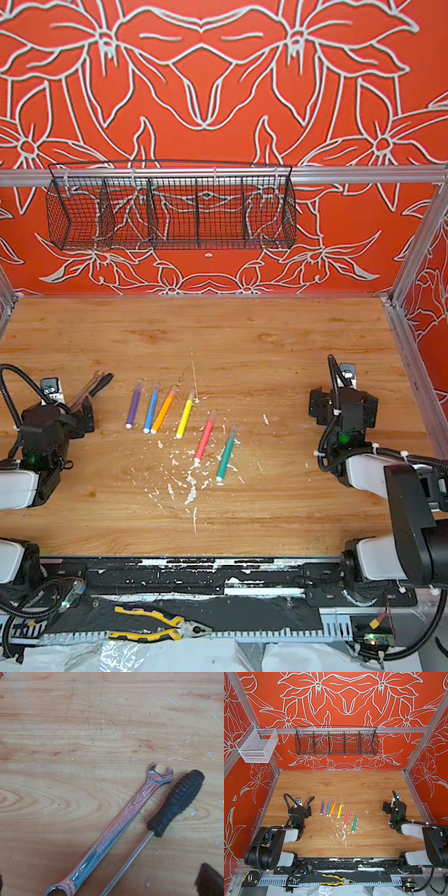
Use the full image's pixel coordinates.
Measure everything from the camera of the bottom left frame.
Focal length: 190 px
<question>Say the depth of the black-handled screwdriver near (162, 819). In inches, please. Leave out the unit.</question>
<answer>7</answer>
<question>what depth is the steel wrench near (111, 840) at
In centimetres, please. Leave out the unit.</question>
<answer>17</answer>
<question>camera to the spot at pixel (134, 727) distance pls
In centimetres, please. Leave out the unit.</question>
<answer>26</answer>
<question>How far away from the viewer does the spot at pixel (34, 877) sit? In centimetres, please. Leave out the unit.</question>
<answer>16</answer>
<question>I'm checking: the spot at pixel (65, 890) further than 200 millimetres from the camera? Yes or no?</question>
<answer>no</answer>
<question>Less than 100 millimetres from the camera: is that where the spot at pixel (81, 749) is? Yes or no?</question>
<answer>no</answer>
